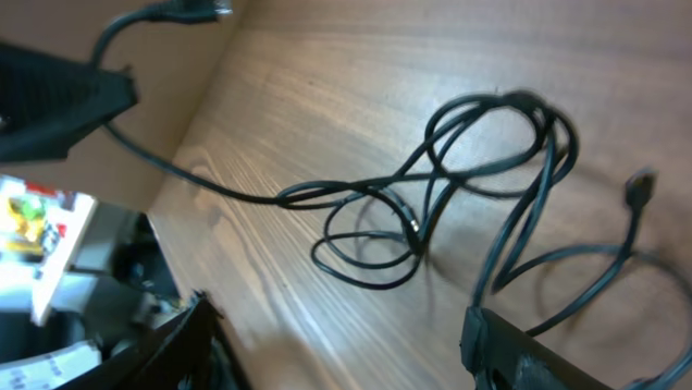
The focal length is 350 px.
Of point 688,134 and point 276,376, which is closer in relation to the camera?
point 688,134

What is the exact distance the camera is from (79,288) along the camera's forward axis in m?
2.219

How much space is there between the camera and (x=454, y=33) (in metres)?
0.397

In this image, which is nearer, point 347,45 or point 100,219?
point 347,45

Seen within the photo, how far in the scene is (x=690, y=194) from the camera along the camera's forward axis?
23.3 centimetres

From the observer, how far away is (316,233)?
0.456 m

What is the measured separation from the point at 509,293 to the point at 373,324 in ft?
0.462

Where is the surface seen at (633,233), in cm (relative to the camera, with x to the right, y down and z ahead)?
(20.2, 2.7, 24.6)

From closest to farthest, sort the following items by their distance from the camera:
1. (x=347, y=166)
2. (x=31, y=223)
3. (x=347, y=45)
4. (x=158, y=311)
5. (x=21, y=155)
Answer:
(x=21, y=155)
(x=347, y=166)
(x=347, y=45)
(x=31, y=223)
(x=158, y=311)

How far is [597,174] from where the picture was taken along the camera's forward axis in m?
0.270

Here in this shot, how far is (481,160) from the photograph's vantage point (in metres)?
0.335

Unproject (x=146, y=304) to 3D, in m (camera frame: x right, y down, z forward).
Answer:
(-1.413, 0.774, 2.470)

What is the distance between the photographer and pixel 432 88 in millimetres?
396

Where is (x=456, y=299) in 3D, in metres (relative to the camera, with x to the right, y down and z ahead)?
(0.099, 0.093, 0.316)

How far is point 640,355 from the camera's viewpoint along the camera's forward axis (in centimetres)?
22.8

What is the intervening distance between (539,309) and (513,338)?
9.25 inches

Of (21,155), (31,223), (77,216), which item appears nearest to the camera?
(21,155)

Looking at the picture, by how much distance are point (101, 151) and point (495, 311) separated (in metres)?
0.829

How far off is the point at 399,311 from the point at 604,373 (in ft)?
0.541

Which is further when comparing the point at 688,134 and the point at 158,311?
the point at 158,311

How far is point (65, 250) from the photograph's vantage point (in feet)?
5.869

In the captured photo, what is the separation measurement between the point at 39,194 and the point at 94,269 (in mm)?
542

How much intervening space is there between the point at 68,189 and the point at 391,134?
0.740 m
